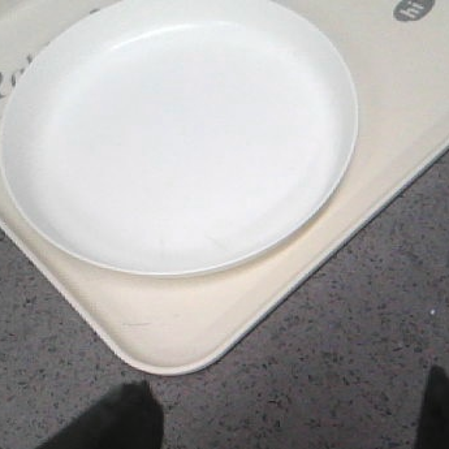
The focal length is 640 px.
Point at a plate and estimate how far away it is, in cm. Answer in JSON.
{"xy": [178, 133], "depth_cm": 34.7}
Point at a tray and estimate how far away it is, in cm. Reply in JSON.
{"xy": [434, 64], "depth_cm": 36.1}
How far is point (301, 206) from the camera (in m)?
0.321
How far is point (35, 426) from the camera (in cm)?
28.5
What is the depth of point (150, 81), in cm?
36.4
